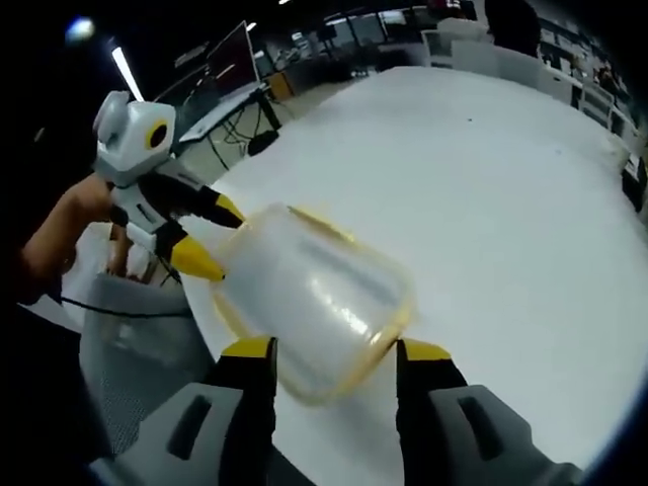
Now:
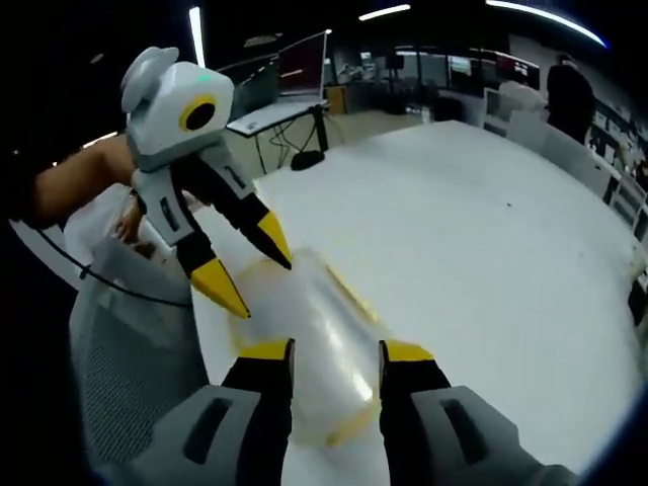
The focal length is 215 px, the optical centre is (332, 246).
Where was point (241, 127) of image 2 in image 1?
[191, 135]
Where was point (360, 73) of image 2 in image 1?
[296, 54]
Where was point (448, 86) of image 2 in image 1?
[386, 41]
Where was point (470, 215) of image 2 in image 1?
[434, 139]
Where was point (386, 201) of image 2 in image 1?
[348, 151]
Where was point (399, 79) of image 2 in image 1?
[336, 48]
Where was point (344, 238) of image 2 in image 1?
[316, 195]
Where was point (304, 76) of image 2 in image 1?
[238, 70]
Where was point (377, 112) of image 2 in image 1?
[323, 85]
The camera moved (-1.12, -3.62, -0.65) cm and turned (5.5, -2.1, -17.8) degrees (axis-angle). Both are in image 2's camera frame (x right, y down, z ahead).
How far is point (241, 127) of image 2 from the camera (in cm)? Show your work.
In image 1: (191, 135)
Lens distortion: too large to triangulate
Depth ≈ 54.1 cm
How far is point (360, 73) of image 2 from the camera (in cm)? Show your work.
In image 1: (296, 54)
Lens distortion: too large to triangulate
Depth ≈ 361.7 cm
